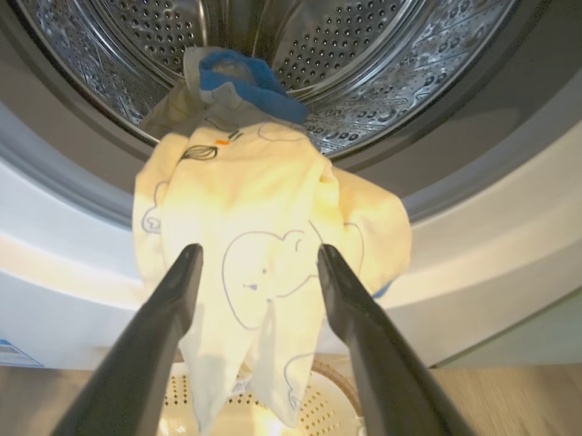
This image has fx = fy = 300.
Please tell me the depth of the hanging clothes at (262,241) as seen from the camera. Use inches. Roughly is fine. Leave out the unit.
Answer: 7
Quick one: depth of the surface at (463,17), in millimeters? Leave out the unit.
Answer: 352
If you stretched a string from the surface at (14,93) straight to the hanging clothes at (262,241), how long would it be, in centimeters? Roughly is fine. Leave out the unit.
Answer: 15
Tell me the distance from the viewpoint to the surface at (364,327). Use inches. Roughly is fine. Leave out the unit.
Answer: 3
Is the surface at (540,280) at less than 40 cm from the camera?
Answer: yes
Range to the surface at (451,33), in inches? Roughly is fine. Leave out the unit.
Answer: 14
